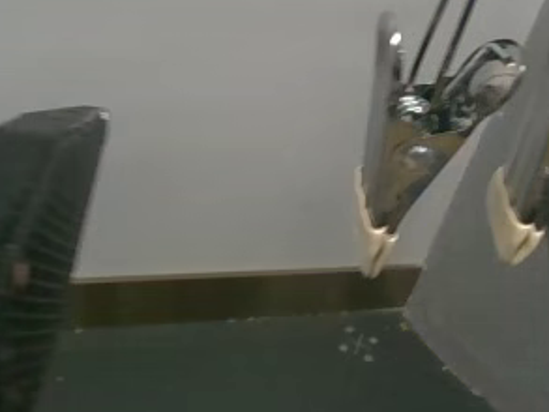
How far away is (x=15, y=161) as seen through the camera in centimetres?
7.9

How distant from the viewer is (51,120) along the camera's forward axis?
91 millimetres

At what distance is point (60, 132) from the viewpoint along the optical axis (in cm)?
8.6

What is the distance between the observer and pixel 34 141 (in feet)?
0.273

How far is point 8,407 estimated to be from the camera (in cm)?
7.5

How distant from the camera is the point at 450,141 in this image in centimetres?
25.5

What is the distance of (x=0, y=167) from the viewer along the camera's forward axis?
0.079 m
